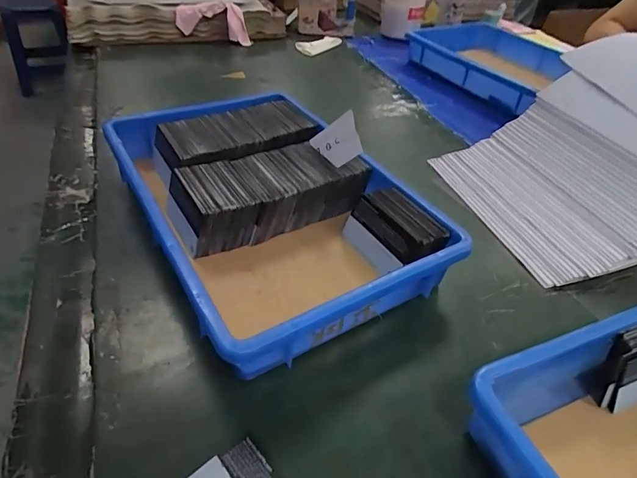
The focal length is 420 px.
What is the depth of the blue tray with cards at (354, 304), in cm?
44.4
